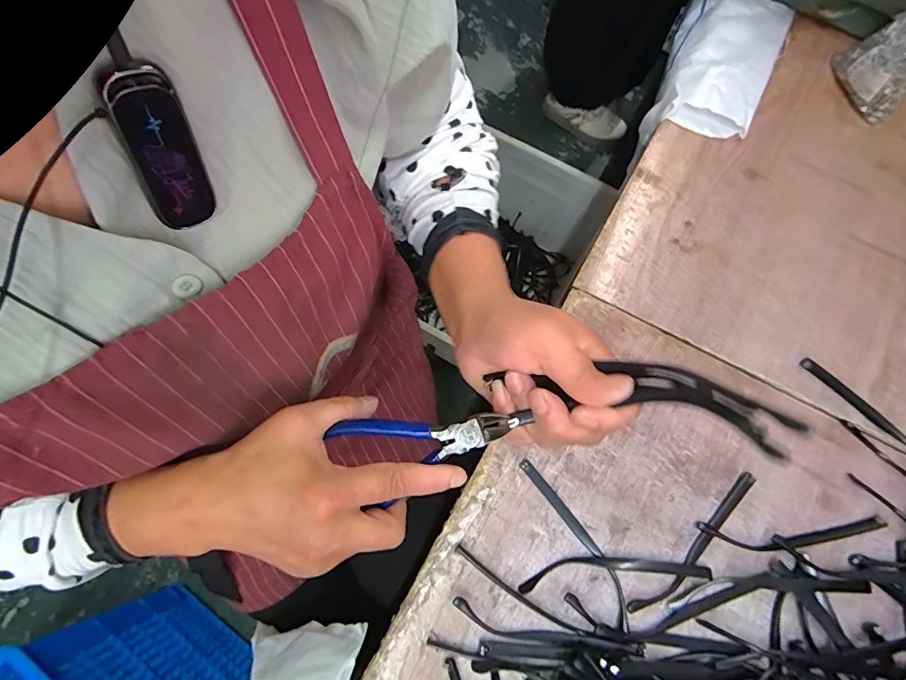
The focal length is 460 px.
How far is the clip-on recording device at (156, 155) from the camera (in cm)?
18.5
